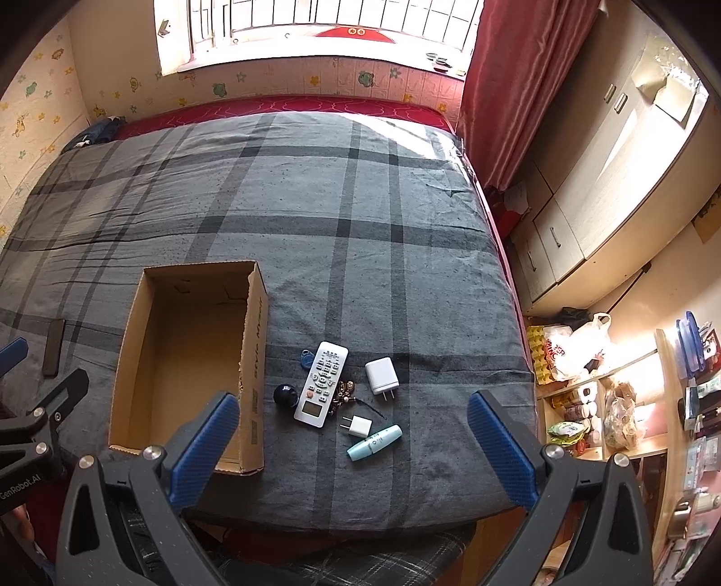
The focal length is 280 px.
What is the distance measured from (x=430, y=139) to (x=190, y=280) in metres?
0.832

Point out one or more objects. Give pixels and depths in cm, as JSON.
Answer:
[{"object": "teal tube", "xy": [375, 442], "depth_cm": 38.0}, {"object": "small white plug", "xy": [358, 425], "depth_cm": 39.2}, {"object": "dark ball", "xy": [285, 395], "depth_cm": 38.8}, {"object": "blue key fob", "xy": [306, 359], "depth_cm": 44.7}, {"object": "large white charger", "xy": [382, 376], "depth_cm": 42.9}, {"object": "white remote", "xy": [321, 383], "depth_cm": 42.1}]

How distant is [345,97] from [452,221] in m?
0.886

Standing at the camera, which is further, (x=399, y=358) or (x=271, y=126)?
(x=271, y=126)

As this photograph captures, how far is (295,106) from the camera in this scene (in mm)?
900

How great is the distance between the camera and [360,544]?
1.280 feet

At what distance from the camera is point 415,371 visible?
0.455 metres

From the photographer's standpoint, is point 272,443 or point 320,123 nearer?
point 272,443

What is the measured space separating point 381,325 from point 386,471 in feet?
0.814

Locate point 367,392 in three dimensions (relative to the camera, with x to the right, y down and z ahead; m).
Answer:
(0.019, 0.129, 0.437)

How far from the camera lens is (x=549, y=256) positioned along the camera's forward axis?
1.020 meters

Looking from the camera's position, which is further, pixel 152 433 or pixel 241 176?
pixel 241 176

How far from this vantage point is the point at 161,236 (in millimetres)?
536

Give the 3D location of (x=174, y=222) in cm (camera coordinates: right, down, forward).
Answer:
(-44.8, -22.4, 55.6)

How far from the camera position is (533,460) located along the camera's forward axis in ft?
0.221

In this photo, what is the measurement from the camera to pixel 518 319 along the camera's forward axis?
0.561m

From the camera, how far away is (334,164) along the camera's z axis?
68.0cm

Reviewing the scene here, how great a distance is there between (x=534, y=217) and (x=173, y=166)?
1527 mm
